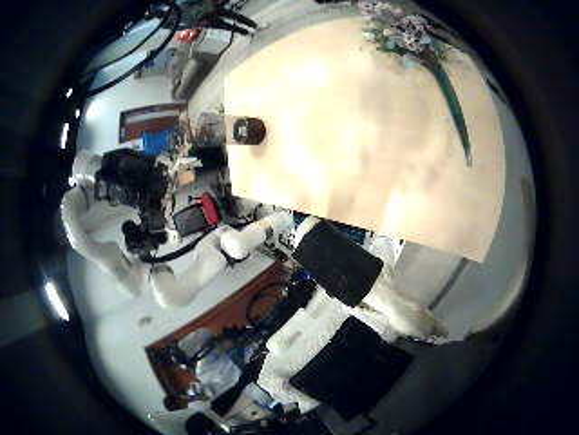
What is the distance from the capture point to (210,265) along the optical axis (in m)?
0.387

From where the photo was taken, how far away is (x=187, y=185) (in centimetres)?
227.9

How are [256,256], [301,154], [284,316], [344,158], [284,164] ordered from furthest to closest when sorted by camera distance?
[256,256] > [284,316] > [284,164] > [301,154] > [344,158]

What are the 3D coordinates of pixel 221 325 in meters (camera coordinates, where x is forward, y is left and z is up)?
(1.265, 0.772, -1.366)

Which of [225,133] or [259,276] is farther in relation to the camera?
[259,276]

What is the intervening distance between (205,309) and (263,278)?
34.91 inches

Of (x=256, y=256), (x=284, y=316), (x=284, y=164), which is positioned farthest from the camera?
(x=256, y=256)

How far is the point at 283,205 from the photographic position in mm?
595

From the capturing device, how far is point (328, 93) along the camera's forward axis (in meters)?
0.313

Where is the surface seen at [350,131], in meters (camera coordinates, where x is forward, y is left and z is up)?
(0.326, -0.187, 0.236)

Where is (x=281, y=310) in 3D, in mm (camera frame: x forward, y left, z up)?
(689, 18, -565)

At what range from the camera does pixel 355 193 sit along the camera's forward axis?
1.244 ft

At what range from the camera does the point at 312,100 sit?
0.354 metres

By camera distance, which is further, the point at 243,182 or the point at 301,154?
the point at 243,182

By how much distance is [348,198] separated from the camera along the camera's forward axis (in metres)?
0.400

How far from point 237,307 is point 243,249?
154.5 centimetres

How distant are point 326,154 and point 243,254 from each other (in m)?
0.436

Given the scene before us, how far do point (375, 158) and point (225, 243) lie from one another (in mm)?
545

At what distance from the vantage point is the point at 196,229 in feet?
6.683

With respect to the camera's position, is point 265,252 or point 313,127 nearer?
point 313,127

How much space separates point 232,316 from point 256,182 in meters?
1.703

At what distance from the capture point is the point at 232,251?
1.454ft

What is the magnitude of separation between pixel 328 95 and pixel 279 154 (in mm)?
282
